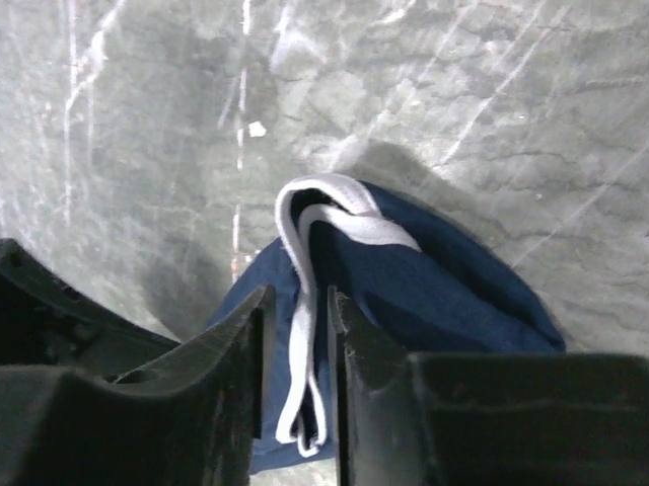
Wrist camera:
Prompt: In terms of depth, which comes first from the camera: the surface at (299, 452) or the surface at (325, 347)?
Response: the surface at (325, 347)

Prompt: which of the surface at (150, 135) and the surface at (247, 117) does the camera see from farther away
Response: the surface at (150, 135)

Prompt: What is the true 3D distance from the surface at (247, 117) to the surface at (220, 229), in centimeters?
Response: 6.0 centimetres

Prompt: How far does the camera sit from the surface at (182, 130), in centimeters?
Response: 20.2 centimetres

Prompt: How much distance separates the camera from the surface at (220, 229), in centimeters?
Response: 20.8 centimetres

Prompt: please estimate depth for the surface at (161, 275)
Measure in centimeters.
Response: 26.4 centimetres

Prompt: Between the surface at (150, 135) and the surface at (299, 452), what's the distance, in centimeters?
Response: 17.0 centimetres

Prompt: Now find how far the surface at (182, 130) is from the surface at (325, 347). Measure in centimeters.
Response: 11.8 centimetres

